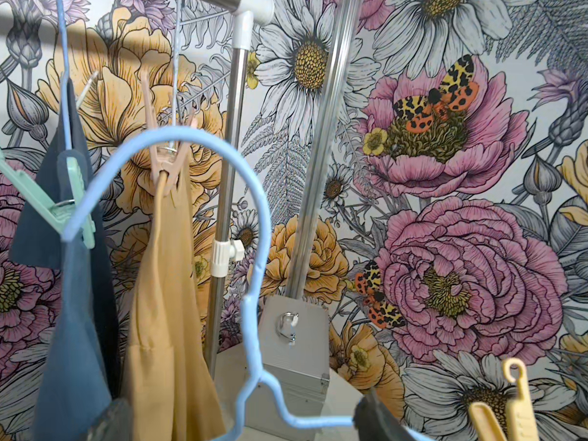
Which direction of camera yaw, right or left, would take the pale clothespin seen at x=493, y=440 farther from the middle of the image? Left.
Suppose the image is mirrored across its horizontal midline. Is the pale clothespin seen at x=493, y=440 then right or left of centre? Right.
